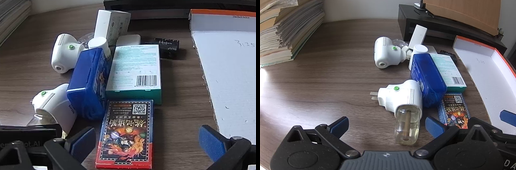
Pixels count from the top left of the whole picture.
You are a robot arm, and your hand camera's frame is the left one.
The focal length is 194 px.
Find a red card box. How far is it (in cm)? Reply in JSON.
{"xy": [126, 134], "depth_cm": 20.2}
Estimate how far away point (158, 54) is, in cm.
28.0
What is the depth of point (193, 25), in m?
0.37
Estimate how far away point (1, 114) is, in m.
0.25
